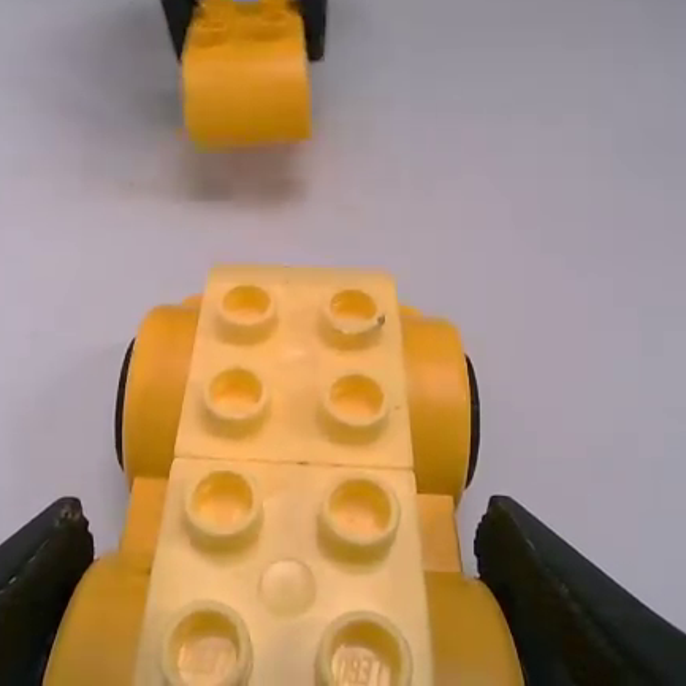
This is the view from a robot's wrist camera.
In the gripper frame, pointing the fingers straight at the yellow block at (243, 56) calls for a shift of 0.008 meters left and 0.062 meters up.
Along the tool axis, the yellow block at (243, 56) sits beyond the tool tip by 0.100 meters.
